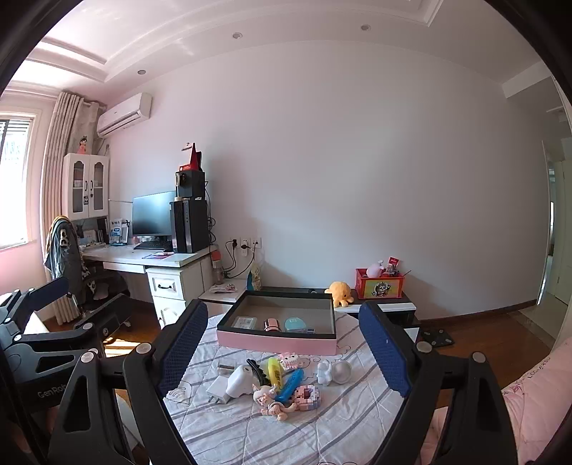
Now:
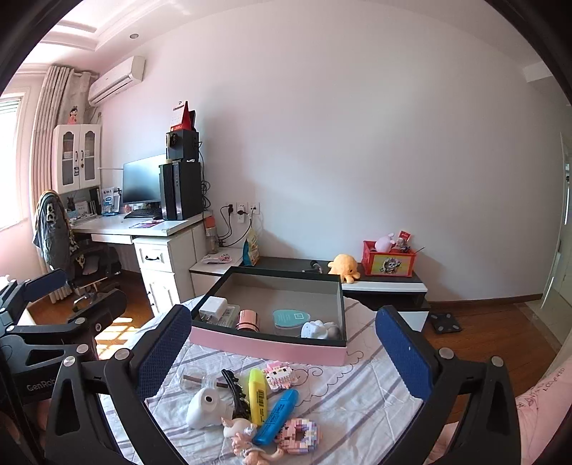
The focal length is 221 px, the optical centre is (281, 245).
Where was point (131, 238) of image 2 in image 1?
[144, 268]
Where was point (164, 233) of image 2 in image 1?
[177, 264]
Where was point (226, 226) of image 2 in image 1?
[230, 259]
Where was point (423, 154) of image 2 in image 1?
[408, 185]
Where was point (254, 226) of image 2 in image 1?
[256, 259]
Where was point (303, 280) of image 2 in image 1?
[303, 299]
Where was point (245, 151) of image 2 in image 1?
[247, 190]
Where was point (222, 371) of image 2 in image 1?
[247, 360]
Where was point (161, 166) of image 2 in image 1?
[172, 203]
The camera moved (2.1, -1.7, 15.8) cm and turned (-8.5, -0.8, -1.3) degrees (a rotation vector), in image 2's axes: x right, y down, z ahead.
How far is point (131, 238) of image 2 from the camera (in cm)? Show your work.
In image 1: (144, 268)
Lens distortion: too large to triangulate
Estimated depth: about 112.0 cm
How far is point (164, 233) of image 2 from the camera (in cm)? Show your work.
In image 1: (177, 264)
Lens distortion: too large to triangulate
Estimated depth: about 106.9 cm
